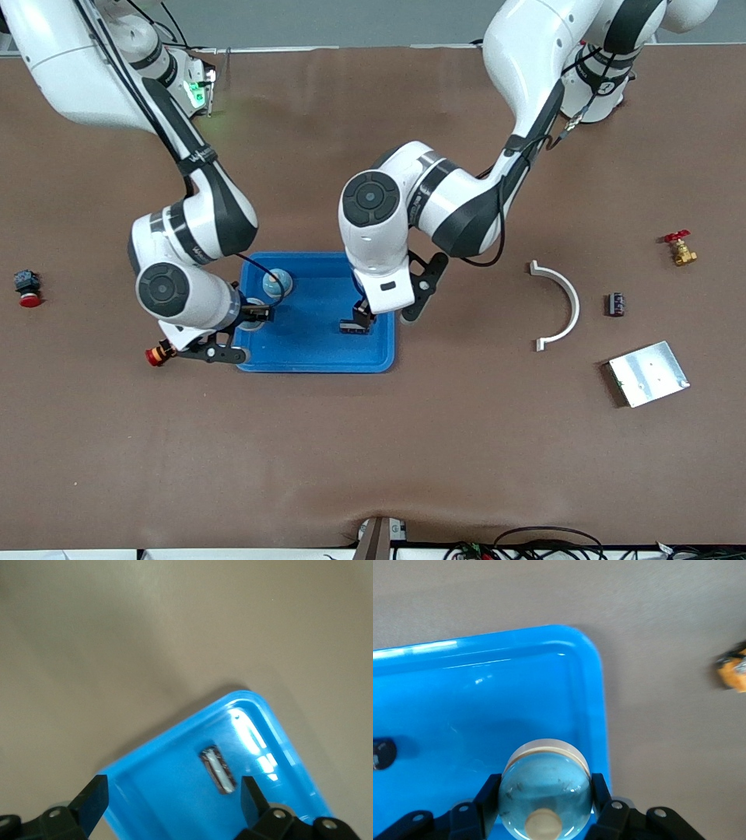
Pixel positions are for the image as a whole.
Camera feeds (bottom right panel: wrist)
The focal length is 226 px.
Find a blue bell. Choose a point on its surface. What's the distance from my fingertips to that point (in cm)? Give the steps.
Where the fingertips would meet: at (545, 783), depth ≈ 16.4 cm
Blue bell: at (546, 794), depth ≈ 12.1 cm
Forward = object depth − fingertip depth = 12.1 − 16.4 = -4.3 cm
Right of the fingertips ≈ 0.3 cm
Down from the fingertips ≈ -1.0 cm
Straight-line distance = √(forward² + right² + down²) = √((-4.3)² + 0.3² + (-1.0)²) = 4.4 cm
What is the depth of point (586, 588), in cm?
19.1
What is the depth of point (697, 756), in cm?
23.7
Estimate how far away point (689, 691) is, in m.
0.215
